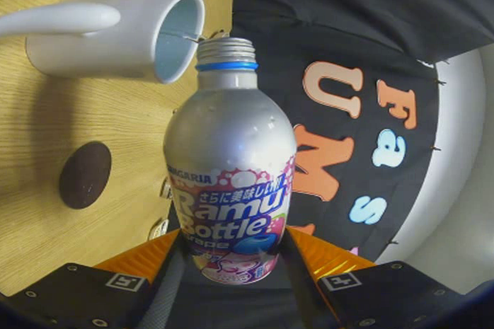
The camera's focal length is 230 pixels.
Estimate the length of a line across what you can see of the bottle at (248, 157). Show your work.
Actual size ≈ 5.6 cm
Edges: (168, 173), (295, 148)
Apparent size = √((295 - 168)² + (173 - 148)²) = 129 px
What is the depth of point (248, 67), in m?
0.09
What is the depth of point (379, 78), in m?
0.72
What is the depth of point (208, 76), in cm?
9.2
